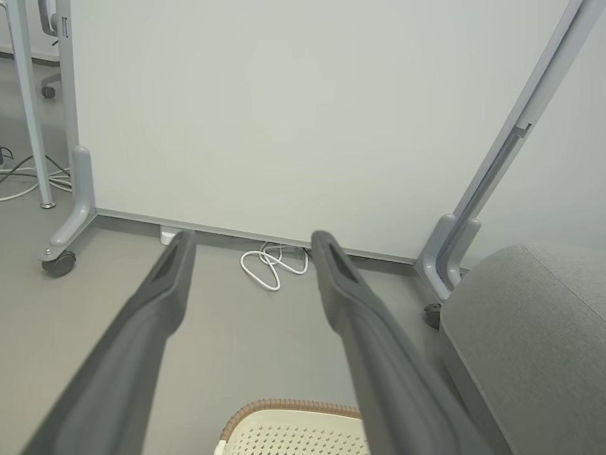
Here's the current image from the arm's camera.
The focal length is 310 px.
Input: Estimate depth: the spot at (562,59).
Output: 68.5cm
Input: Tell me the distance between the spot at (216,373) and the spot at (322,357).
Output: 22.8cm
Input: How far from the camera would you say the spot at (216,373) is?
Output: 57.1cm
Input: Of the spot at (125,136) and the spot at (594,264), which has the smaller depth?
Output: The spot at (594,264)
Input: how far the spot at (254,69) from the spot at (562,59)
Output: 65.5cm
